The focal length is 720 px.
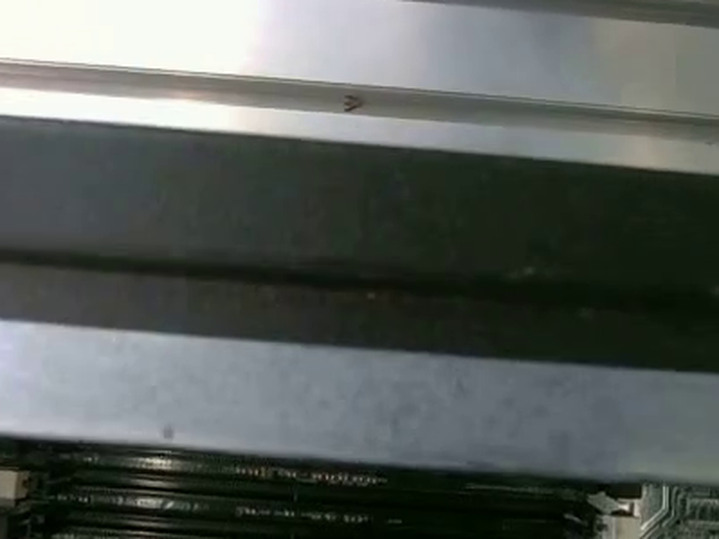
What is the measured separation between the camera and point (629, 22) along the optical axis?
0.231 meters

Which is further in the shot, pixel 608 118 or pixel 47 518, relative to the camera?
pixel 608 118

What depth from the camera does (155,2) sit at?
0.229m

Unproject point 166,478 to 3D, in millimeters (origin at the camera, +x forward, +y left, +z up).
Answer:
(184, 50, -54)

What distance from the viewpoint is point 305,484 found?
0.601 ft

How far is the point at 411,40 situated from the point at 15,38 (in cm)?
12.3

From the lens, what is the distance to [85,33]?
227mm

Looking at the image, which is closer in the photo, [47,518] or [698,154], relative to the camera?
[47,518]

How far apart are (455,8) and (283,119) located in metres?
0.066

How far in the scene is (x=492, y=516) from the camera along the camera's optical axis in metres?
0.182

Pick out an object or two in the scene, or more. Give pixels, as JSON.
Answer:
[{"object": "case wall", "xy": [350, 377]}]

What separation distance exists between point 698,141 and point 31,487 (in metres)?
0.215

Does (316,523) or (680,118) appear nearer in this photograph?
(316,523)

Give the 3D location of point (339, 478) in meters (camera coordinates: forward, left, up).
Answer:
(0.183, 0.005, -0.054)

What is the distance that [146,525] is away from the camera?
0.182 metres

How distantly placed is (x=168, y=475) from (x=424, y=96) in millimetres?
135

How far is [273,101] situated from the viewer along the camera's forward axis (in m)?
0.228

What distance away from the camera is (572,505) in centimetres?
17.4
